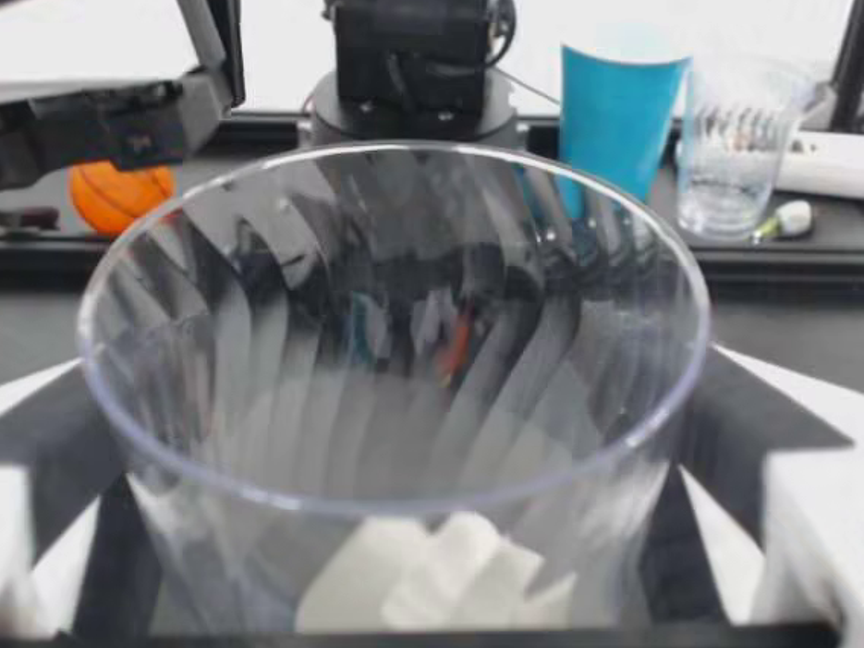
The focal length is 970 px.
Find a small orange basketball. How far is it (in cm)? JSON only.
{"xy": [111, 198], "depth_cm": 58.8}
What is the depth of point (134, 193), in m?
0.591
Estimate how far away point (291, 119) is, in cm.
71.3
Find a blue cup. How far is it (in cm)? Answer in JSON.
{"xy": [618, 101], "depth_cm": 59.9}
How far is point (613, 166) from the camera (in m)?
0.632
